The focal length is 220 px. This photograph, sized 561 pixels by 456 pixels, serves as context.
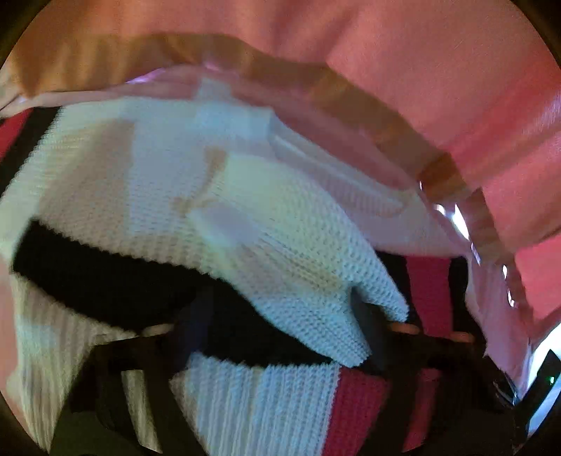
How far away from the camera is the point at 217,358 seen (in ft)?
0.342

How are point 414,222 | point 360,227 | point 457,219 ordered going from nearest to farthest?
1. point 360,227
2. point 414,222
3. point 457,219

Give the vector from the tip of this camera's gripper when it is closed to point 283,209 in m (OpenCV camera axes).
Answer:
(0.003, -0.047, 0.000)

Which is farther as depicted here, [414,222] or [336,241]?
[414,222]

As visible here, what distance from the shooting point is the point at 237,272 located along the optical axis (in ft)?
0.416

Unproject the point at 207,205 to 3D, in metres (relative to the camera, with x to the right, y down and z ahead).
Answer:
(-0.048, -0.016, 0.137)

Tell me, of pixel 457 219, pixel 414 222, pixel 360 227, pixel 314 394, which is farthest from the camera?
pixel 457 219

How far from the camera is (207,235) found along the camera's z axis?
0.131 metres

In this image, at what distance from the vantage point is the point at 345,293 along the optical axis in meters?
0.120

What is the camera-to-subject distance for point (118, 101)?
13.9 cm

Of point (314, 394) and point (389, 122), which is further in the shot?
point (389, 122)

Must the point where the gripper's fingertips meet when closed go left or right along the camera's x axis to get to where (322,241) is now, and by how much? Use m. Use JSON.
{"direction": "right", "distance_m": 0.025}

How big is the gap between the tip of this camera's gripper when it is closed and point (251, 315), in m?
0.025

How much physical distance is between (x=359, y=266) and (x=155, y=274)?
120mm

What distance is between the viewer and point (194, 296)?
114mm

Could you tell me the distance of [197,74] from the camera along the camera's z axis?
0.611 feet

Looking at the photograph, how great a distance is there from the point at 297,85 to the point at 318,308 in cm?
22.4

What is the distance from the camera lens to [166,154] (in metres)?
0.142

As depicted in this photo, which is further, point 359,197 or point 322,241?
point 359,197

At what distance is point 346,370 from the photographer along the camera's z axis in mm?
127

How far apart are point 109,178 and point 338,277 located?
17.5cm

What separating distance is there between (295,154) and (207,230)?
0.114 metres

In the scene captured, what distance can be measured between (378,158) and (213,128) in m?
0.207

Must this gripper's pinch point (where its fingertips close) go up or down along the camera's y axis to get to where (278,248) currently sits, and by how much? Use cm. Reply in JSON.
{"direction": "up", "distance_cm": 2.4}

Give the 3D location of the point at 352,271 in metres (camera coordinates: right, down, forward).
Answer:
(0.042, 0.024, 0.118)

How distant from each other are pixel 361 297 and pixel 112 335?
148 mm

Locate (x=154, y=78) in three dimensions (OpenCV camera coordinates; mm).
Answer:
(-147, -178, 172)
